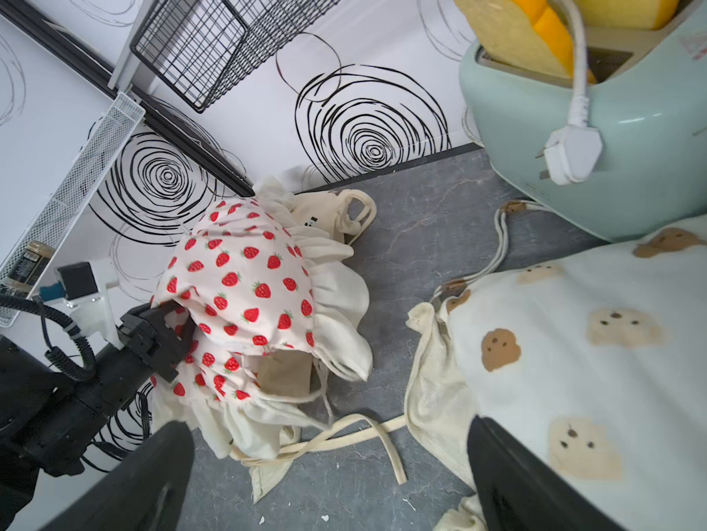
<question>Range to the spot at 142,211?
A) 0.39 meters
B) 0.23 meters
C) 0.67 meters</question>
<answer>C</answer>
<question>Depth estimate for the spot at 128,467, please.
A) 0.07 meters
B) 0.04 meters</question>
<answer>A</answer>
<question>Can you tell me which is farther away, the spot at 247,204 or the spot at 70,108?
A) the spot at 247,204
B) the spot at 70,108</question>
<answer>B</answer>
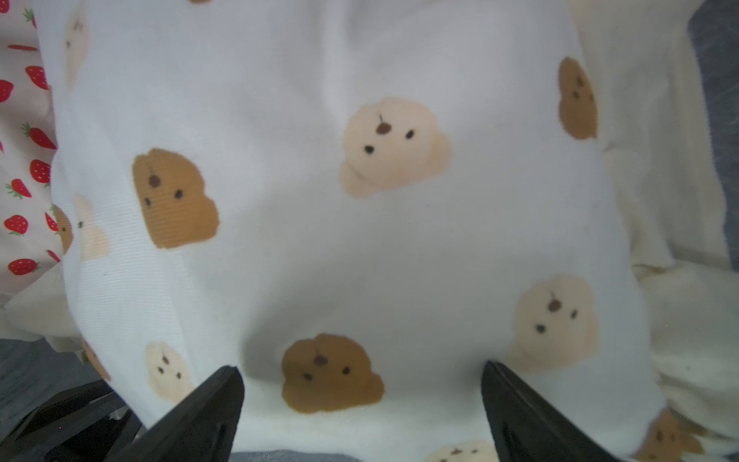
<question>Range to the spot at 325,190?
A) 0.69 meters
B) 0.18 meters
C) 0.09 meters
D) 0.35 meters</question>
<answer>C</answer>
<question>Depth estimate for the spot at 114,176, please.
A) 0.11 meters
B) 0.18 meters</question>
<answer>A</answer>
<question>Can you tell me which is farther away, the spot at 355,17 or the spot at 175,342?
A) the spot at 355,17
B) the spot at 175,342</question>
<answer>B</answer>
